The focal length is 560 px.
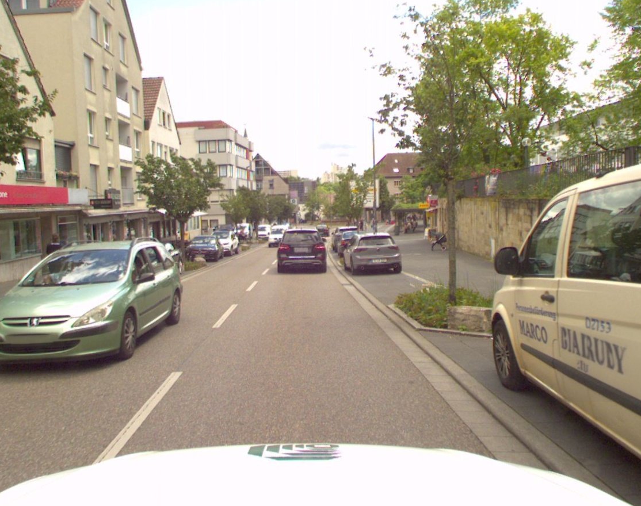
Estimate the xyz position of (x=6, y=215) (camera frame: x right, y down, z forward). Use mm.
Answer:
(-11511, -1344, 19588)

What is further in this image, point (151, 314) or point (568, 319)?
point (151, 314)

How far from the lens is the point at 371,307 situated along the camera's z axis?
37.9 ft

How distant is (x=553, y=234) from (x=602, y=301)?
1.01 meters

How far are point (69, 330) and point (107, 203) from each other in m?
21.8

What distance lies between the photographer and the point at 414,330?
8574 millimetres

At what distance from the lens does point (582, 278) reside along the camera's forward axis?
142 inches

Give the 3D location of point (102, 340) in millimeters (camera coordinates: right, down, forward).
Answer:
(-2729, 1073, 6803)

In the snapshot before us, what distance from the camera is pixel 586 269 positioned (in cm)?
350

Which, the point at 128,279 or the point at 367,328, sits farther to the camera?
the point at 367,328

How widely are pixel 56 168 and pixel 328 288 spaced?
14.9 m

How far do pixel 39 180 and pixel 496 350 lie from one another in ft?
69.4

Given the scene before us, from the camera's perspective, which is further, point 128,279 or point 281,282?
point 281,282

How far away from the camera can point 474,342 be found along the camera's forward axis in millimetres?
7508

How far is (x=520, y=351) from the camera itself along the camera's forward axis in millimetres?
5064

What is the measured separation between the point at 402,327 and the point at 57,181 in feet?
66.1

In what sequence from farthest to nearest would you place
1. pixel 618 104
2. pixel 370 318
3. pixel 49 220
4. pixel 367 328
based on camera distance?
1. pixel 618 104
2. pixel 49 220
3. pixel 370 318
4. pixel 367 328

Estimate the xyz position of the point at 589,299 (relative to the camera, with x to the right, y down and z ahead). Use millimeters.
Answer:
(1586, 270, 3452)

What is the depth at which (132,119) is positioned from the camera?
3458 cm

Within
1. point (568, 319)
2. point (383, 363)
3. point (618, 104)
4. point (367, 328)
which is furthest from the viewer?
point (618, 104)

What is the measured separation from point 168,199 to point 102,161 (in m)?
5.64

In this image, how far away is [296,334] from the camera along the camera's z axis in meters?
8.42

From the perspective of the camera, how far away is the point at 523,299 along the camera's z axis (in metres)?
4.77
